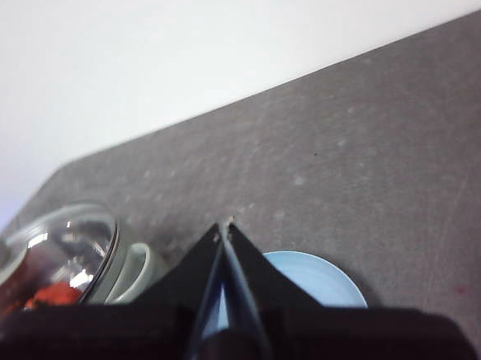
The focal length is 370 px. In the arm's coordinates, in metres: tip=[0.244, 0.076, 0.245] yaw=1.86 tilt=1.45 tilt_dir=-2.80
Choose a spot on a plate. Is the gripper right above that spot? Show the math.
Plate: at (316, 282)
Going straight down, the gripper lands: below the image
Gap right in the image ~ -0.001 m
Gap up in the image ~ 0.163 m
Image right, in the arm's axes = (cos(yaw), sin(yaw)) = (cos(1.86), sin(1.86)) = (-0.285, 0.958)
Image up, in the arm's axes = (-sin(yaw), cos(yaw)) = (-0.958, -0.285)
Move = gap right * image right + gap up * image up = -0.001 * (-0.285, 0.958) + 0.163 * (-0.958, -0.285) = (-0.156, -0.047) m
Target = tip + move = (0.244, 0.076) + (-0.156, -0.047) = (0.088, 0.029) m
Length of the move = sqrt((-0.156)**2 + (-0.047)**2) = 0.163 m
Lined up (within 0.02 m)? 0.163 >= 0.02, so no
